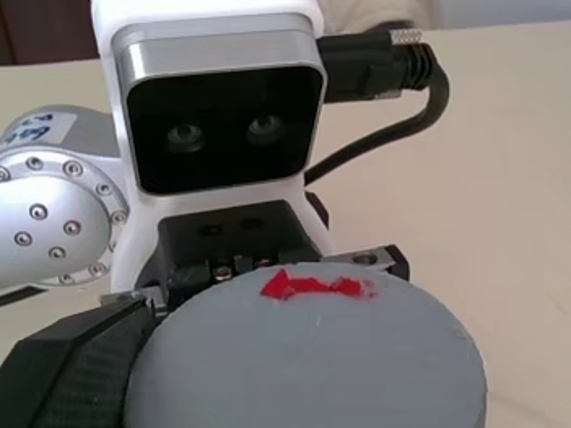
Let me check the distance from the point at (217,383) to the point at (191,72). Give it in m. 0.070 m
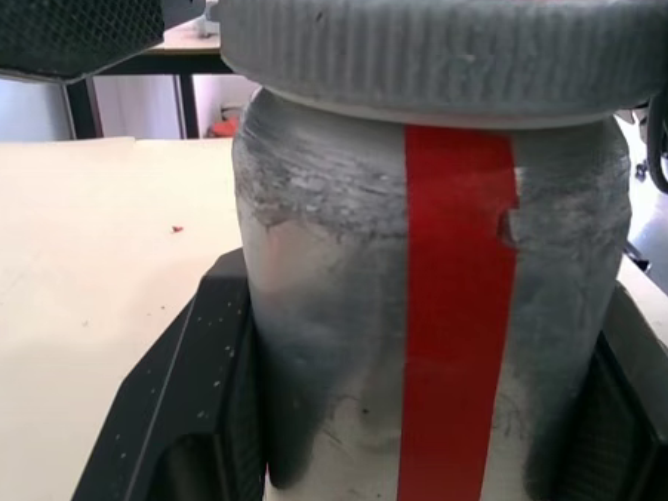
Let me check the distance from the point at (259,177) to the point at (351,440). Give it in m. 0.031 m
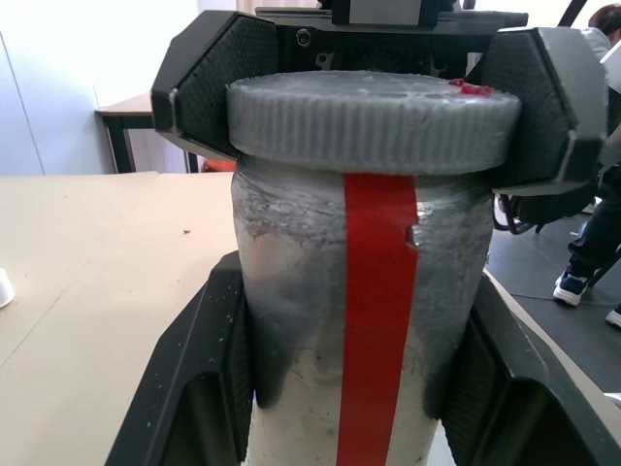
Let me check the distance from the point at (265,416) to the point at (473,196). Give it in m. 0.059 m
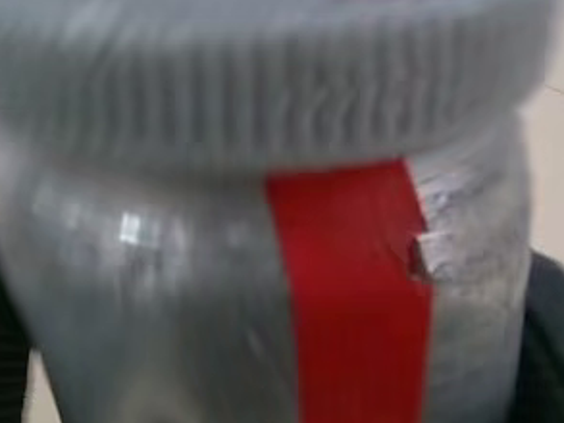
Let me check the distance from the point at (320,223) to the point at (489,379). Give it in m. 0.022 m
